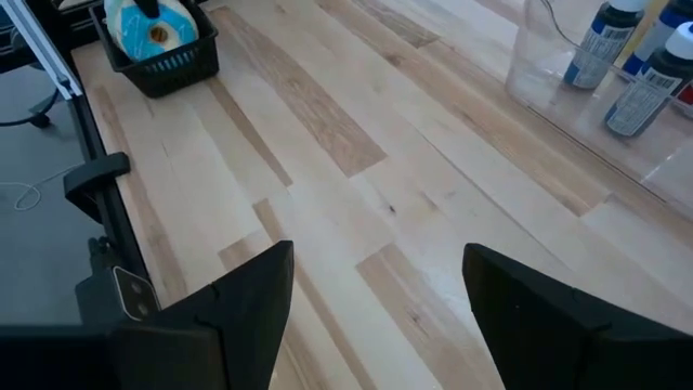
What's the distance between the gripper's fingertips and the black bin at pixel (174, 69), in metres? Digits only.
0.38
